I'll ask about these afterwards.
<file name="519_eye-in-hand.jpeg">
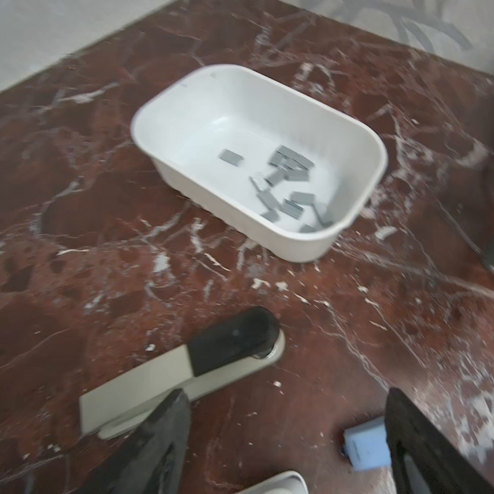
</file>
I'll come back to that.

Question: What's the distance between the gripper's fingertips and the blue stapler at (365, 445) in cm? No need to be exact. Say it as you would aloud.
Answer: Fourteen centimetres.

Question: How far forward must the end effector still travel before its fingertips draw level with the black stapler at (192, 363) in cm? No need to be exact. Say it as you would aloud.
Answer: Eight centimetres.

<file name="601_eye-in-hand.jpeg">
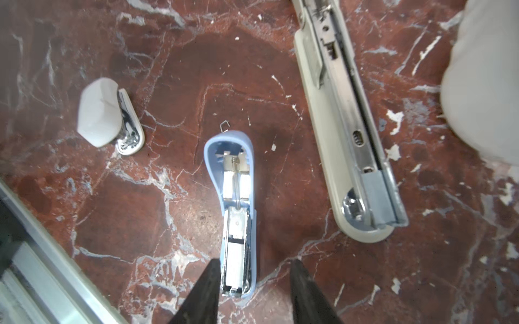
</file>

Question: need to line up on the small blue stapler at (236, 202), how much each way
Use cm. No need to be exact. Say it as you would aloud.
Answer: Left by one centimetre, up by one centimetre.

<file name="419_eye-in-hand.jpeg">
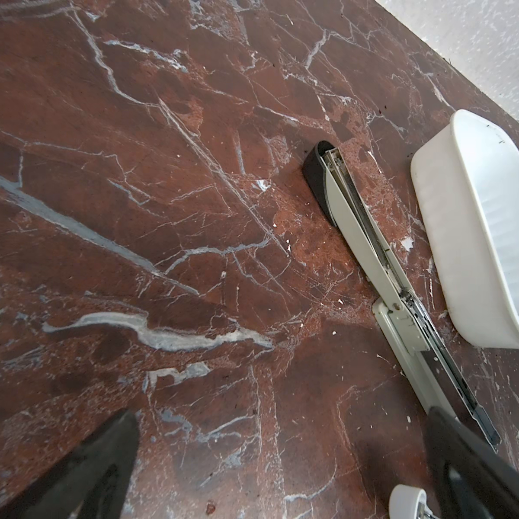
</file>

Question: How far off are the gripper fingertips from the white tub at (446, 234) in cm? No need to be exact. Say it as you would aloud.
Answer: Twenty-nine centimetres.

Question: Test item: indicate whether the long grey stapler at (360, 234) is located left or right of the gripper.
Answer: Right.

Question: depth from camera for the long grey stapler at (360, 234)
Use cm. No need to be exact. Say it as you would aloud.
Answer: Twenty-four centimetres.

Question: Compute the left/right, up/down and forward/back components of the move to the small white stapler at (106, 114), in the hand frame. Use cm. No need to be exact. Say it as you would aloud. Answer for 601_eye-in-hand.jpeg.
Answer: Left by eleven centimetres, up by six centimetres, forward by eight centimetres.

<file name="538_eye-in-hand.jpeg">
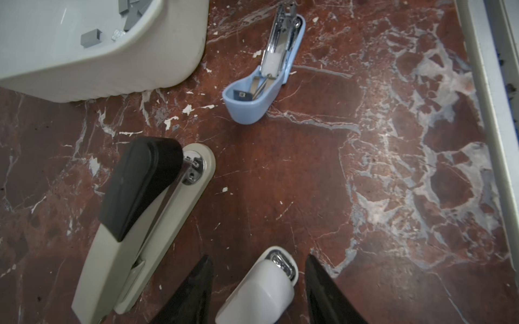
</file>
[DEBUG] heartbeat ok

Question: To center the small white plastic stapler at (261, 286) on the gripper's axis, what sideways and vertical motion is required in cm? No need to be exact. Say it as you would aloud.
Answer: Right by zero centimetres, down by two centimetres.

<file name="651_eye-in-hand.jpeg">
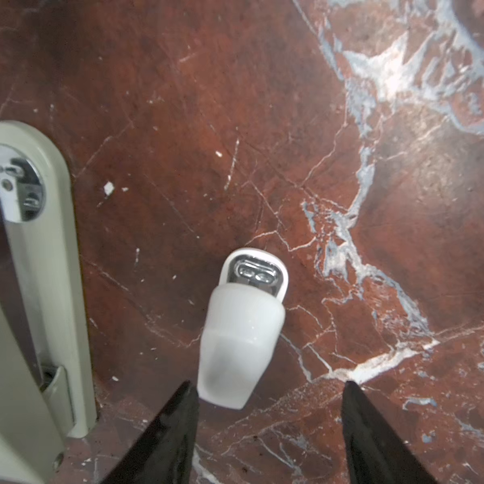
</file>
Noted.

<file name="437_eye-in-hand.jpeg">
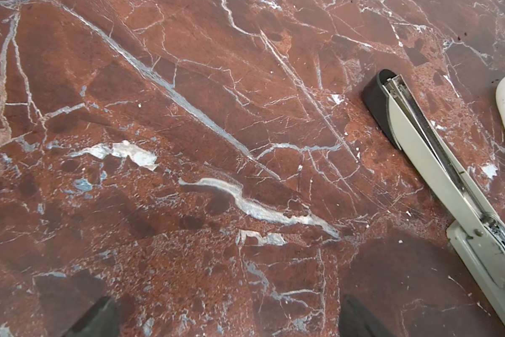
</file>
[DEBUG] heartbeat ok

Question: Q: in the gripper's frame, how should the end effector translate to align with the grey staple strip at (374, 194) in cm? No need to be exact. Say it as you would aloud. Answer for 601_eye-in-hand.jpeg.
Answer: Right by seven centimetres, up by three centimetres.

